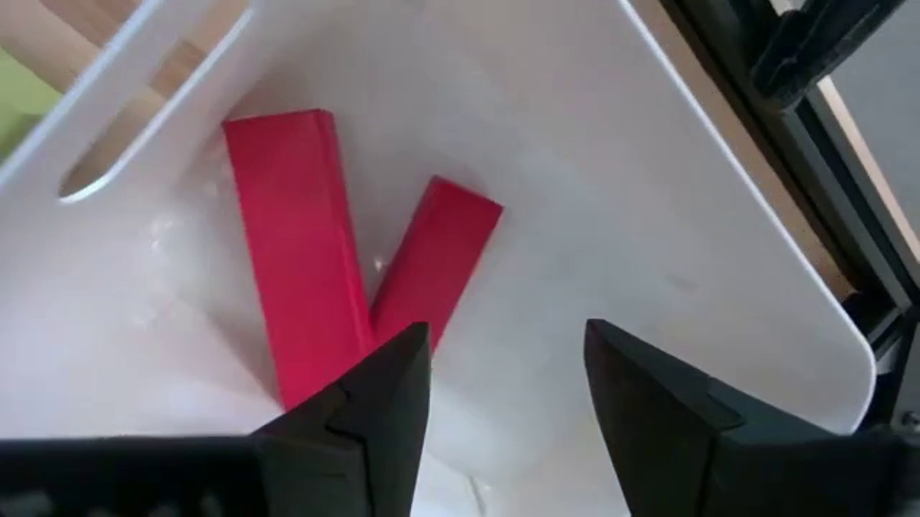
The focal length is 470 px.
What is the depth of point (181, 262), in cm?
15.6
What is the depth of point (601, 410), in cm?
9.4
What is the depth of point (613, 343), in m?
0.090
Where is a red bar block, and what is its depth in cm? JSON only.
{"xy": [282, 145], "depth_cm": 13.6}
